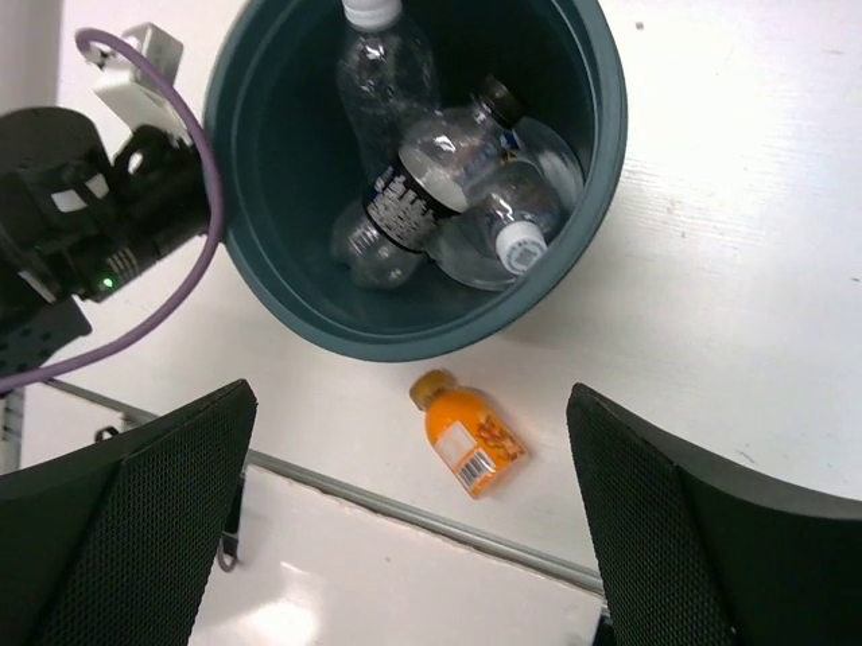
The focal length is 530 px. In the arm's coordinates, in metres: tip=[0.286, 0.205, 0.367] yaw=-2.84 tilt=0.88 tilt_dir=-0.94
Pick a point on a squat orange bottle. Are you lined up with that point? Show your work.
Squat orange bottle: pixel (468, 436)
Spot straight below the gripper: (568, 325)
Offset right in the image ≈ -0.074 m
Offset up in the image ≈ -0.094 m
Image right, in the arm's axes = (cos(yaw), sin(yaw)) = (cos(-2.84), sin(-2.84)) = (-0.955, -0.297)
Image up, in the arm's axes = (-sin(yaw), cos(yaw)) = (0.297, -0.955)
Move = offset right × image right + offset up × image up = -0.074 × (-0.955, -0.297) + (-0.094) × (0.297, -0.955) = (0.043, 0.112) m
Goal = tip + move = (0.286, 0.205) + (0.043, 0.112) = (0.329, 0.317) m
Distance to move = √(0.043² + 0.112²) = 0.120 m
Lined up (within 0.02 m)? 0.120 ≥ 0.02, so no
